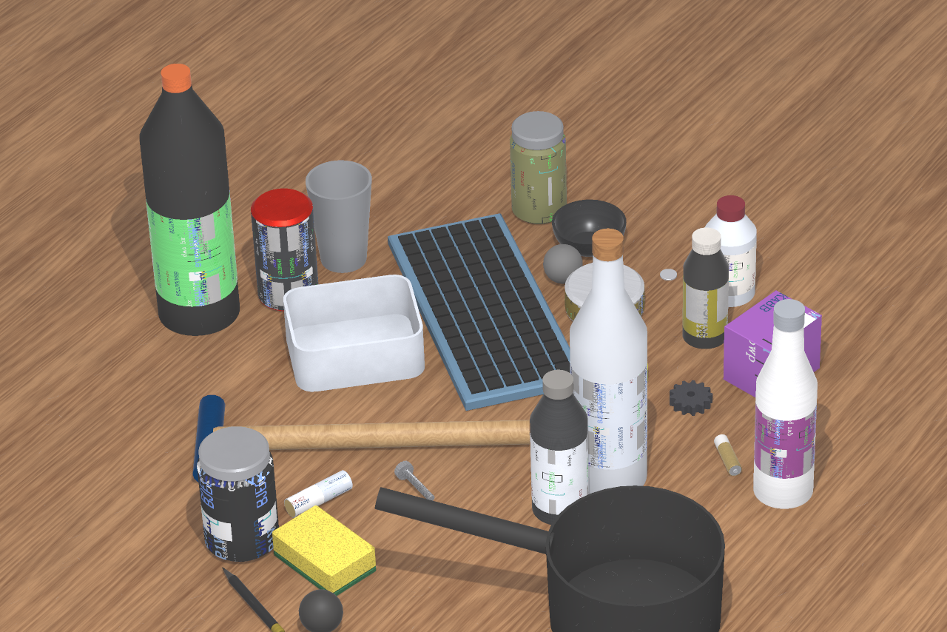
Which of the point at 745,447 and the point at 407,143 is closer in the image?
the point at 745,447

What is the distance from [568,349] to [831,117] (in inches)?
20.86

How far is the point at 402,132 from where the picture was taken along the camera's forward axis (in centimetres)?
404.4

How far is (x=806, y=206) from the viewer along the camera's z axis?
12.828 feet

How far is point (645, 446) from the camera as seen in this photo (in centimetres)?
352.7

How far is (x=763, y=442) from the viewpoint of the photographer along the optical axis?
3479 millimetres

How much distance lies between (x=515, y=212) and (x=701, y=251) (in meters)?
0.316

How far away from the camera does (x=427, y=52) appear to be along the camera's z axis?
13.681 ft

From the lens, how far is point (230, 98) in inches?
161.66

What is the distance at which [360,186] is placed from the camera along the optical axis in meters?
3.825

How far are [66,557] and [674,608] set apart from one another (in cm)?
62.6

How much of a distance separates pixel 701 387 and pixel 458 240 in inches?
14.05

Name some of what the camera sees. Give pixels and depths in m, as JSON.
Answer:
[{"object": "coin", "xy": [668, 274], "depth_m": 3.818}, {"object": "pen", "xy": [253, 602], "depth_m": 3.420}]

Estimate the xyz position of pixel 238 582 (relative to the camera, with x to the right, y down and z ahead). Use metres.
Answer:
(-0.229, 0.260, 3.443)

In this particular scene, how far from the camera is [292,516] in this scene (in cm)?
352.6

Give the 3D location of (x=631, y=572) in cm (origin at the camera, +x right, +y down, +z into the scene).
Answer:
(15.4, 25.1, 344.6)

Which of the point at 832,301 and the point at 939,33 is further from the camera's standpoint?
the point at 939,33
